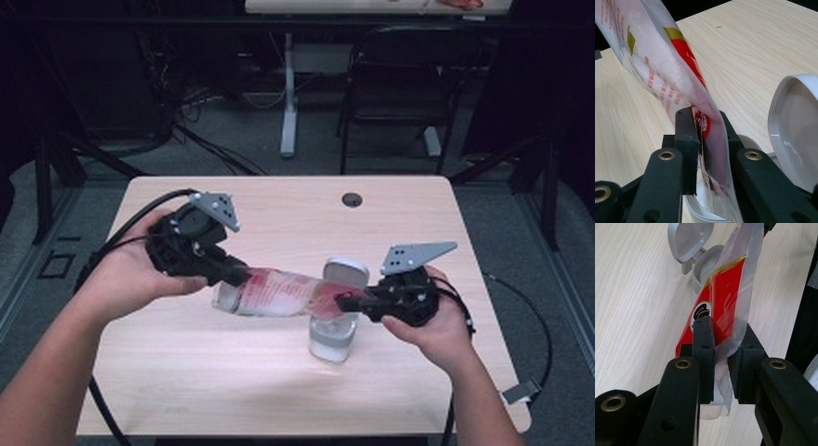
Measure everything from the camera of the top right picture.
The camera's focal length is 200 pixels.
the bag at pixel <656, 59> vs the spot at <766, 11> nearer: bag at pixel <656, 59>
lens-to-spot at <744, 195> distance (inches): 2.8
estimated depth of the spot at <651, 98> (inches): 14.9
